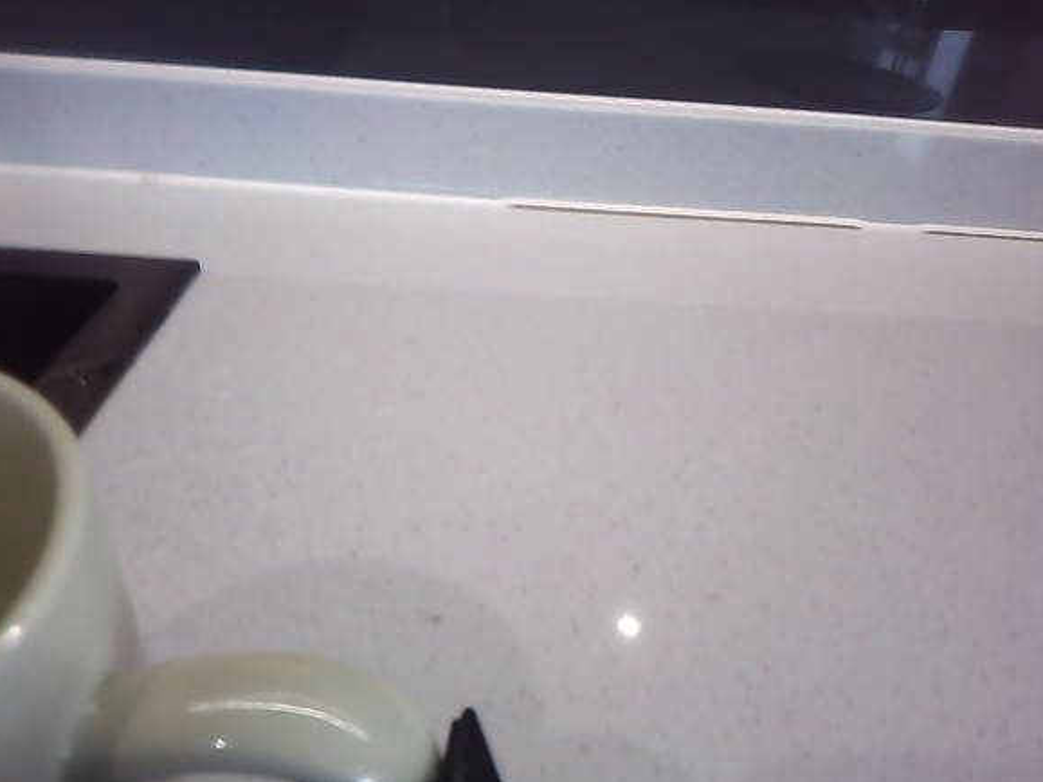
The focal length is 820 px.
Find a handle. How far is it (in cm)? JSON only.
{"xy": [308, 719], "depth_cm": 8.3}
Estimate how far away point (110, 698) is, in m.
0.086
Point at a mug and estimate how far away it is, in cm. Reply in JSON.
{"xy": [40, 714], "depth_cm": 8.1}
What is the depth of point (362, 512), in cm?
23.4
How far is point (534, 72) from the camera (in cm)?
43.0
